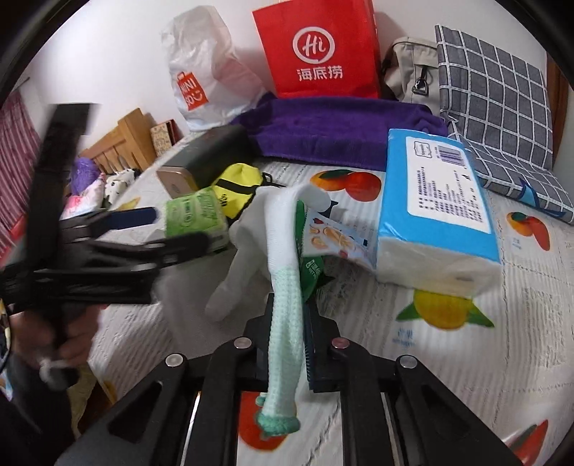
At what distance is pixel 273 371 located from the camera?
0.237 feet

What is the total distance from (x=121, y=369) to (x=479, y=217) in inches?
12.98

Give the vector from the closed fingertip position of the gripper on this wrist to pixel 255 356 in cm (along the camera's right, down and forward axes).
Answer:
(-1.4, 0.5, -5.5)

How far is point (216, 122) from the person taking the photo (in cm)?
45.7

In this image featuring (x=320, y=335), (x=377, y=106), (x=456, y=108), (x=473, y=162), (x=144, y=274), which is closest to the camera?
(x=320, y=335)

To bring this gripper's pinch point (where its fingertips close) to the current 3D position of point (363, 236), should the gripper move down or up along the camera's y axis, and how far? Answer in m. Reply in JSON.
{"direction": "up", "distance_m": 0.044}

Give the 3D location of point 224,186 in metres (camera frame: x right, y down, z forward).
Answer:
(-0.079, -0.067, 0.245)

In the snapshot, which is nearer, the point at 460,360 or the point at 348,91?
the point at 460,360

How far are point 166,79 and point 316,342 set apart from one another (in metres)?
0.943

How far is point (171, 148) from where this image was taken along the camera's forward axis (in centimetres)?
47.9

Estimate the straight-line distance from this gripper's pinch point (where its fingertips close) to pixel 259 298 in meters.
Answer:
0.044

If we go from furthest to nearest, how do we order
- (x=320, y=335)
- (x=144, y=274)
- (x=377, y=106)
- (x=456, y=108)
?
(x=377, y=106)
(x=456, y=108)
(x=144, y=274)
(x=320, y=335)

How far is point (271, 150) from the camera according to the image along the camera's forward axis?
0.286 m

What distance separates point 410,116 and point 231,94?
14.43 inches

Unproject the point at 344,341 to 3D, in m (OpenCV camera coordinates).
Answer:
(0.021, 0.038, 0.078)

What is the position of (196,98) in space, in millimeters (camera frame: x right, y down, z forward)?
(-218, -335, 392)

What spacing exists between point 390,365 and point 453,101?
1.236 ft

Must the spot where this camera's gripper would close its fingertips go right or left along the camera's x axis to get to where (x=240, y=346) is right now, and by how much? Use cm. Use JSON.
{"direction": "left", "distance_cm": 2.0}

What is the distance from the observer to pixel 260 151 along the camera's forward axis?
296 millimetres

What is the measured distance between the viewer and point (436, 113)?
0.934 ft

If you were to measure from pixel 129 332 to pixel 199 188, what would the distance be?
0.605ft

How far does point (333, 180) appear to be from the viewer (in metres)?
0.249

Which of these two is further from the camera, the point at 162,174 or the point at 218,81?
the point at 218,81

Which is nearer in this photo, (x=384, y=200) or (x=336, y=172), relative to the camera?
(x=384, y=200)

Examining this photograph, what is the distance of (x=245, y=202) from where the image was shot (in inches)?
8.70

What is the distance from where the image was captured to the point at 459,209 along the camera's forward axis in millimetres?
116

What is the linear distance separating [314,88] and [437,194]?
0.384 metres
